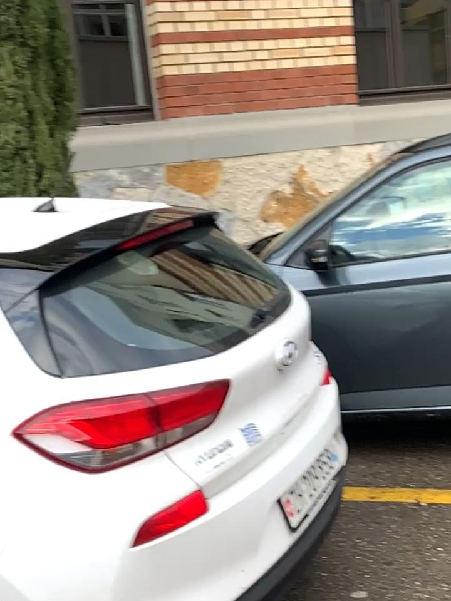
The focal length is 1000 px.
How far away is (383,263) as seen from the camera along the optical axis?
476 cm

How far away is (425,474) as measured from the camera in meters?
4.37

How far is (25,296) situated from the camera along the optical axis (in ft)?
8.58

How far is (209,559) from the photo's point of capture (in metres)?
2.49

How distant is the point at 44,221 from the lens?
2.93 meters

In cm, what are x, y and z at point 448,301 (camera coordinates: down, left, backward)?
(0, -95, -421)

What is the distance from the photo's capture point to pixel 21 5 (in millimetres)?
4829

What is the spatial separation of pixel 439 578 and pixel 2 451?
1716mm

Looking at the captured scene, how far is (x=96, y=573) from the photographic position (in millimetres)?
2342

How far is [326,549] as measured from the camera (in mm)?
3727

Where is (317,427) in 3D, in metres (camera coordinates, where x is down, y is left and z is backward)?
(0.40, -0.28, -3.08)

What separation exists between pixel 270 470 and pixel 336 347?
1741 millimetres

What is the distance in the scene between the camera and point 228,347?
264cm

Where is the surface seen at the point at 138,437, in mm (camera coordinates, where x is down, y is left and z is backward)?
(331, 209, -2424)
